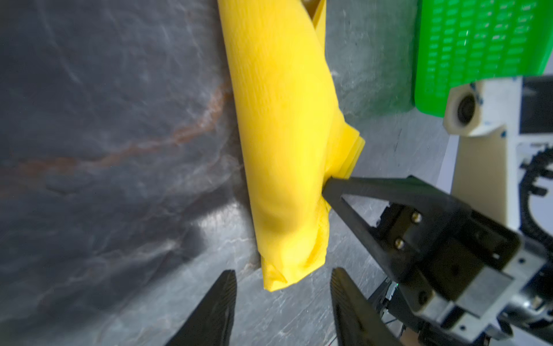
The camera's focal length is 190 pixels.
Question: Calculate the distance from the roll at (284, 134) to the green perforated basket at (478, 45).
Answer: about 8.5 inches

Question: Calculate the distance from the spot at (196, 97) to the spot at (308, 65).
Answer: about 2.0 inches

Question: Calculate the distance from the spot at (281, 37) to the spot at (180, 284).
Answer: about 4.8 inches

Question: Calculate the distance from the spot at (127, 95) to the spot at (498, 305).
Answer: about 7.7 inches

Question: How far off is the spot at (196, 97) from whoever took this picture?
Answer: about 3.4 inches

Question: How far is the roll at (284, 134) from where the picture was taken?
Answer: about 3.7 inches

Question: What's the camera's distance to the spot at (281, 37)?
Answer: about 3.2 inches

